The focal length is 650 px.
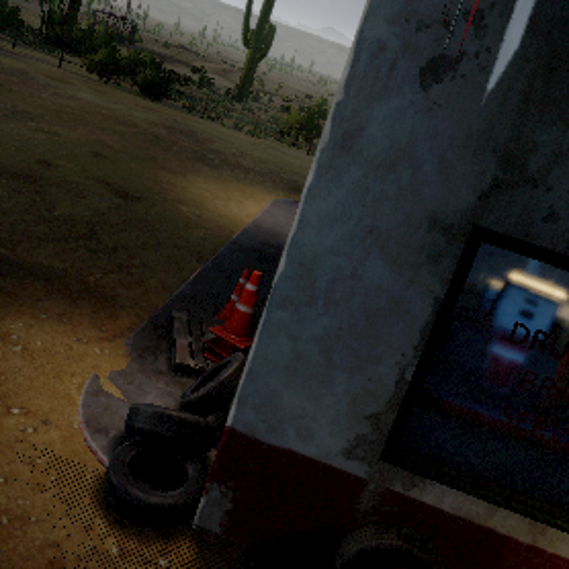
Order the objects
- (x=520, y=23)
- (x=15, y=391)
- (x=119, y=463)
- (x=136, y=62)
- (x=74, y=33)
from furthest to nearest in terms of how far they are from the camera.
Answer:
(x=74, y=33) → (x=136, y=62) → (x=15, y=391) → (x=119, y=463) → (x=520, y=23)

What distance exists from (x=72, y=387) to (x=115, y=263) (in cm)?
315

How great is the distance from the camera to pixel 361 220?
386cm

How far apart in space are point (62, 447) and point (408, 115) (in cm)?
340

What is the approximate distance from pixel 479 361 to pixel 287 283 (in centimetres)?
124

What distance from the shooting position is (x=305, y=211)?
3.89 m

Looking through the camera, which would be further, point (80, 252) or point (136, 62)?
point (136, 62)

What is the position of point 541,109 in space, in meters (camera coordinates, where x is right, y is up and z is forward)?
(1.39, 0.96, 3.54)

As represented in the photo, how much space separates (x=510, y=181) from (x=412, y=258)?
2.28 feet

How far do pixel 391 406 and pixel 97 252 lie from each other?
5.53 meters

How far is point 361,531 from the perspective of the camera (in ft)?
13.7

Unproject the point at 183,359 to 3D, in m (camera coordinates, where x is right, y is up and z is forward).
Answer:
(-0.98, -0.69, 6.37)

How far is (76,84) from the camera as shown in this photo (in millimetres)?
25155

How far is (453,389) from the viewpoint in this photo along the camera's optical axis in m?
4.13

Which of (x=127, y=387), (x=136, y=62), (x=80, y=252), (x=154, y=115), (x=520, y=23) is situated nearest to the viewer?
(x=520, y=23)

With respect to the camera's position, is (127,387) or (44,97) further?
(44,97)

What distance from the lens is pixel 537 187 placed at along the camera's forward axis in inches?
144

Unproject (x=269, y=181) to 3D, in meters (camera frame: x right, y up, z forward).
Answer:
(-0.43, 2.84, 17.36)

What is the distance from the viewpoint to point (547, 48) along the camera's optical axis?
345cm

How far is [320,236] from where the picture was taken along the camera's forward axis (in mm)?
3924

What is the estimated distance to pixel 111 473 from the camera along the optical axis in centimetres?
449

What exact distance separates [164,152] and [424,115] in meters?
13.5
